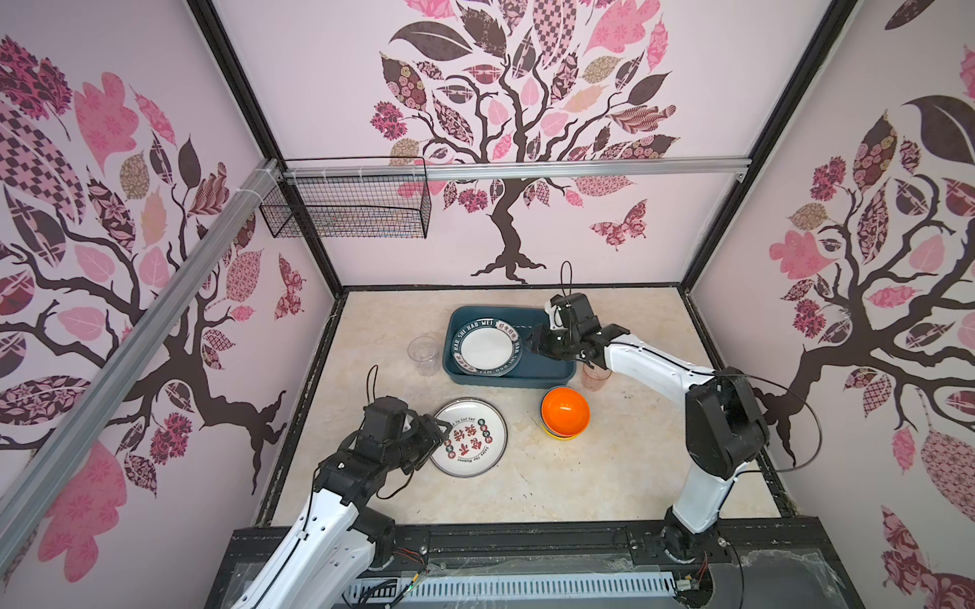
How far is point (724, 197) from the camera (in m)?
1.03
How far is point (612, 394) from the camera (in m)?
0.99
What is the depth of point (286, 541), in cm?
47.4
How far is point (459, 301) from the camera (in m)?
1.21
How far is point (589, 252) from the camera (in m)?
1.19
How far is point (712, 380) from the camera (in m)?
0.52
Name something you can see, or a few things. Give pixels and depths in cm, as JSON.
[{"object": "orange plastic bowl", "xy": [565, 411], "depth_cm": 86.7}, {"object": "yellow plastic bowl", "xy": [558, 437], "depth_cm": 85.0}, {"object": "clear cup", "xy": [424, 349], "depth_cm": 104.7}, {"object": "black base rail", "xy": [798, 564], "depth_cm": 73.8}, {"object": "black wire basket", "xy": [292, 209], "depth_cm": 99.6}]
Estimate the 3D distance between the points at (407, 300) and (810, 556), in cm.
117.7
